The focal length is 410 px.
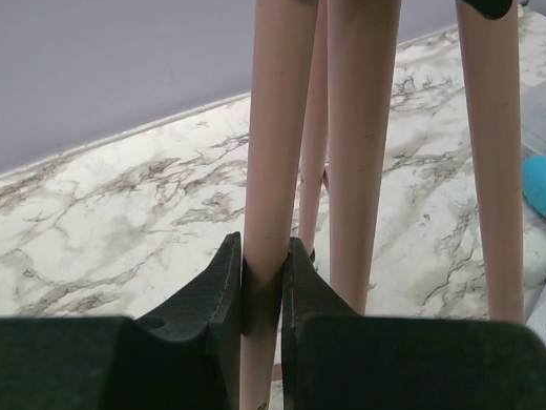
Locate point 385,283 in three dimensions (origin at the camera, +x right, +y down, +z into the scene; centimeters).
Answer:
(10.8, 7.5, 39.2)

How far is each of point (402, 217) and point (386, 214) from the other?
1.7 cm

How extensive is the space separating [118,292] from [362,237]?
0.31m

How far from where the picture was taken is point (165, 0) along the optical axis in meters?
0.47

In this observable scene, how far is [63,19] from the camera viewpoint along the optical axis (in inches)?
17.19

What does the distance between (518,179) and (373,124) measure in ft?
0.16

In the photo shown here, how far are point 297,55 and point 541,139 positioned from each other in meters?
0.46

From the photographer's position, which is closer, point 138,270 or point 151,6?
point 138,270

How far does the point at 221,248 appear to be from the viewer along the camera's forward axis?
132mm

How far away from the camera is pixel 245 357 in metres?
0.13

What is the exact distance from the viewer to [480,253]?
0.41 metres

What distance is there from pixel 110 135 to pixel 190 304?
1.700ft

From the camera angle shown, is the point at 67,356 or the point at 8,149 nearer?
the point at 67,356

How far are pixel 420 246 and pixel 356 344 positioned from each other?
1.346ft

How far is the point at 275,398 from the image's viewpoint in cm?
33.5

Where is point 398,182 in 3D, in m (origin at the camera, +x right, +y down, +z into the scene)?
(0.145, -0.026, 0.469)

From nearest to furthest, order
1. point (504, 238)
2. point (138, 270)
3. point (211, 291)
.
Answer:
point (211, 291) < point (504, 238) < point (138, 270)

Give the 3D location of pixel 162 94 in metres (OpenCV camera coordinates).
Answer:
(-0.148, -0.148, 0.550)

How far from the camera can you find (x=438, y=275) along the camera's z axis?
1.291ft

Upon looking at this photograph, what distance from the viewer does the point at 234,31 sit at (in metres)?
0.53

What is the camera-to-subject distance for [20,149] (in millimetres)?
518

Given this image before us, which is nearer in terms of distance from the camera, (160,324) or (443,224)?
(160,324)

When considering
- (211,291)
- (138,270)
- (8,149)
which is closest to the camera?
(211,291)
